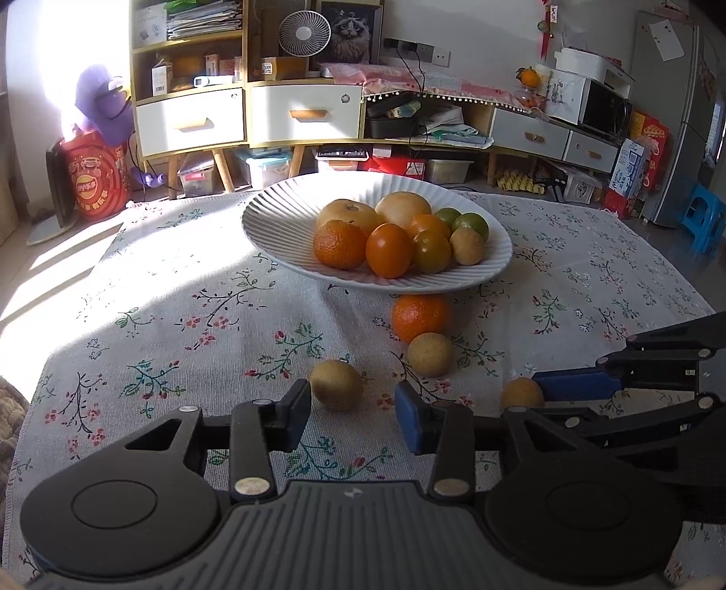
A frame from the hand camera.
1. What depth would a depth sensor at the camera report for the surface at (380, 24) in centimetres? Digits only.
94.5
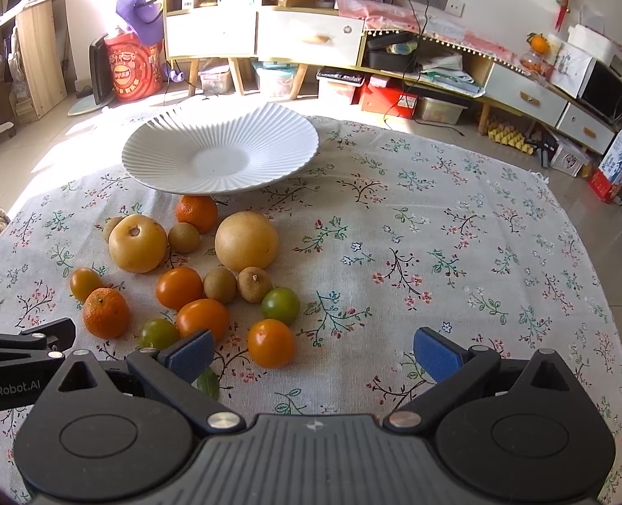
2. What depth would a depth sensor at the camera report for the surface at (379, 190) in centimetres? Digits only.
31.3
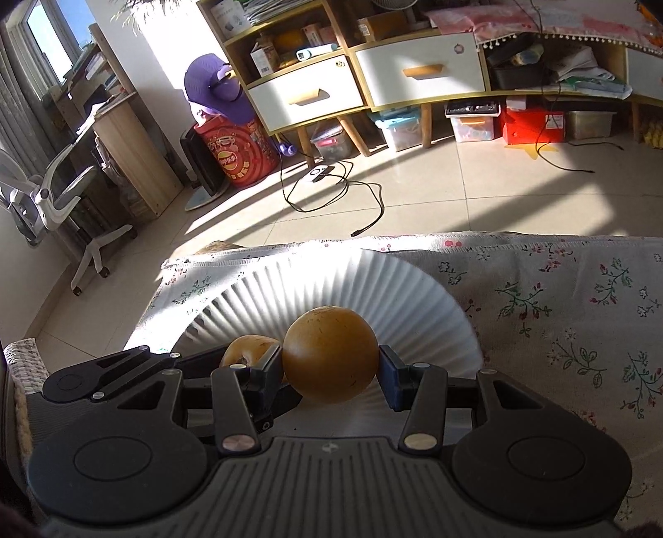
3. What depth would a depth sensor at the camera report for the surface at (480, 227) in centimetres? Digits only.
64.4
